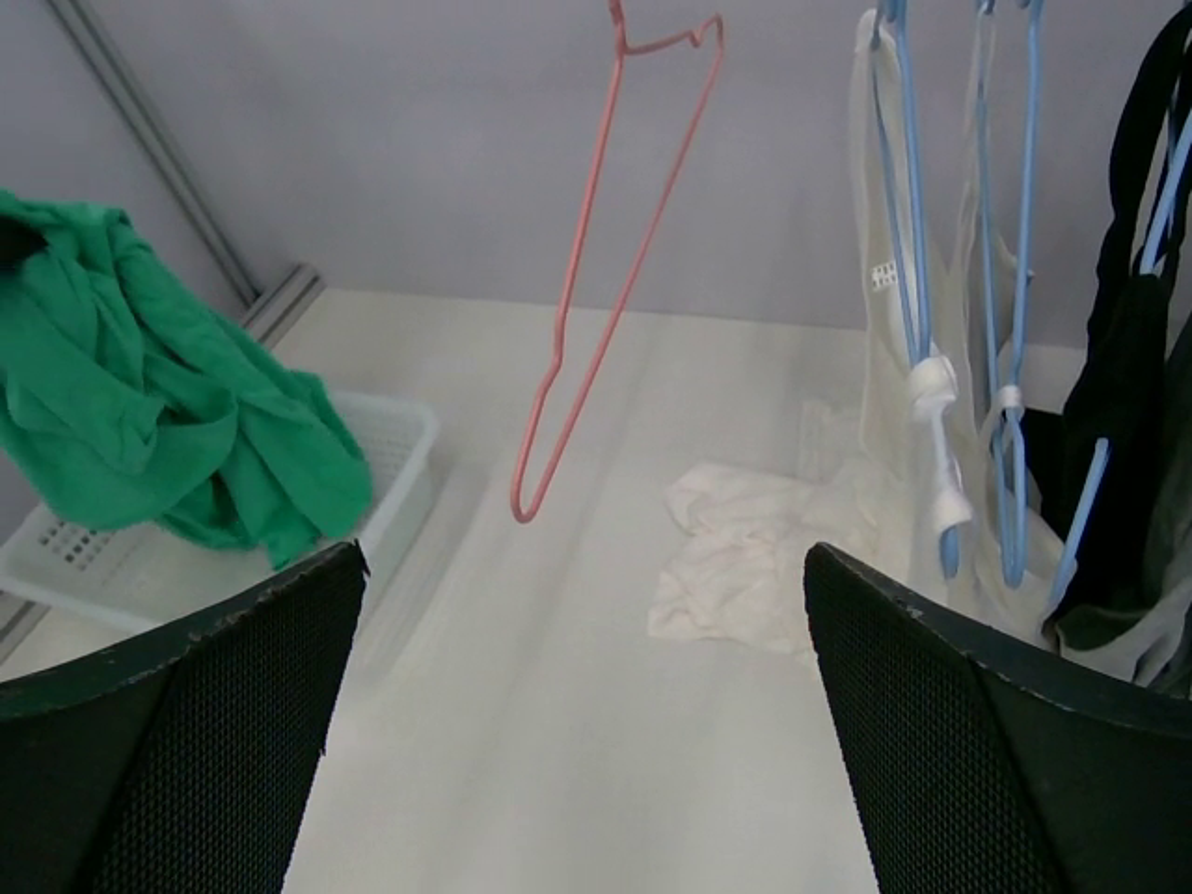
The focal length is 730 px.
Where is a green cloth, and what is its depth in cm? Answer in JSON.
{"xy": [146, 410], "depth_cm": 47.7}
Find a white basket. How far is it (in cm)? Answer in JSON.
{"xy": [135, 578], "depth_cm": 71.9}
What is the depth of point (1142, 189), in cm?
40.1
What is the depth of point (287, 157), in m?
0.865
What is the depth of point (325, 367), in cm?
90.6
